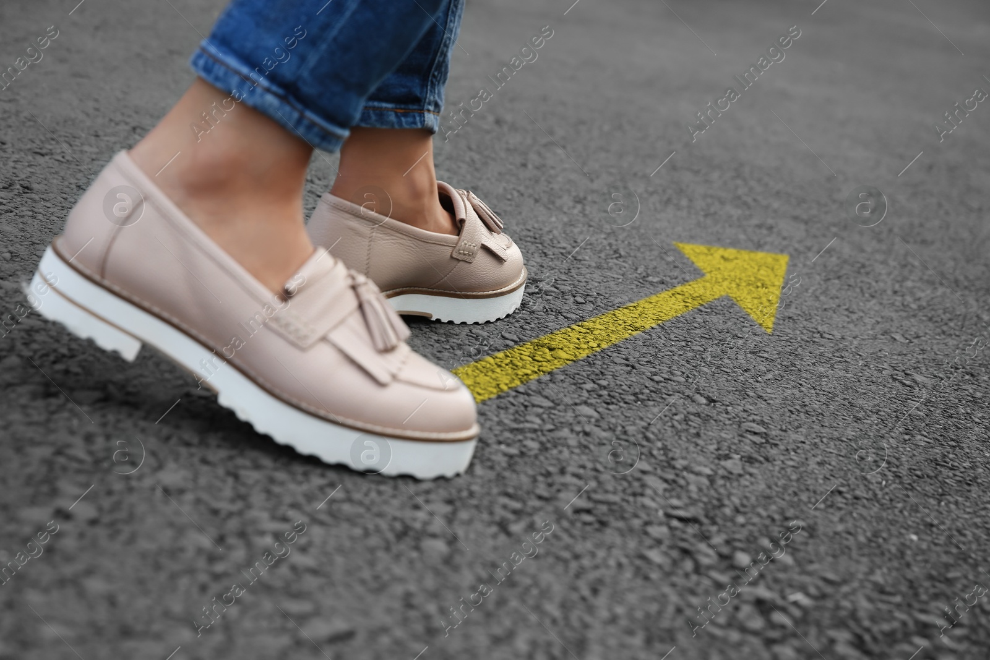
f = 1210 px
Let me know the length of the white chunky sole seen at x=232, y=382. Answer in a sentence.

It's about 25.5cm long.

What's the range from the camera to the white chunky sole seen at x=232, y=382? Tell me briefly.

Maybe 66.5cm.

